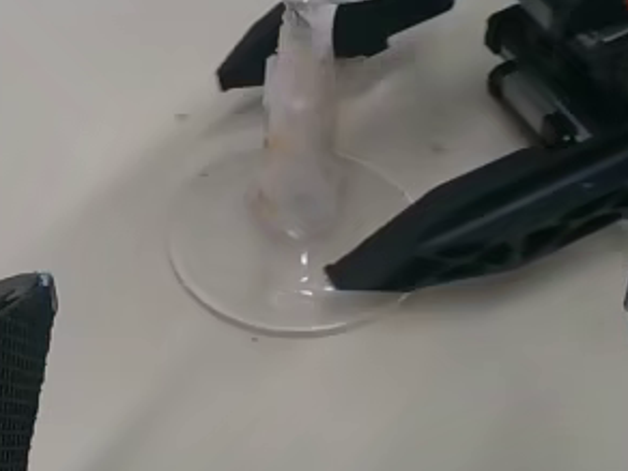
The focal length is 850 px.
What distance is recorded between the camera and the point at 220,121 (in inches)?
10.08

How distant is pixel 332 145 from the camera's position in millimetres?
206

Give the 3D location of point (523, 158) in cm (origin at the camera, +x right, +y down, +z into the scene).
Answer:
(4.8, -1.8, 19.9)

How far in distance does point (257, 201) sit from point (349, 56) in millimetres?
54

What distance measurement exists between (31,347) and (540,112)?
16.5 centimetres

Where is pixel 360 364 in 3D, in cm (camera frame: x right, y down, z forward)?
(1.1, 3.0, 19.8)

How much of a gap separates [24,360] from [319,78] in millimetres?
109

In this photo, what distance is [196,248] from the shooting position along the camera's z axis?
219 millimetres

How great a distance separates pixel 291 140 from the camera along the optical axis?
0.197 m

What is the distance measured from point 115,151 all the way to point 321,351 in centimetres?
9.1

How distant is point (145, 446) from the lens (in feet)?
0.596

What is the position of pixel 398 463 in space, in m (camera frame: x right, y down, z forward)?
(0.018, 0.048, 0.181)

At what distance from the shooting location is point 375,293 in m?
0.210

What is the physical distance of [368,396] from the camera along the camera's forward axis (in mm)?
192

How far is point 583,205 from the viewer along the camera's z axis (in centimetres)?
19.3

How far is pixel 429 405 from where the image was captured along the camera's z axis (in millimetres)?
191
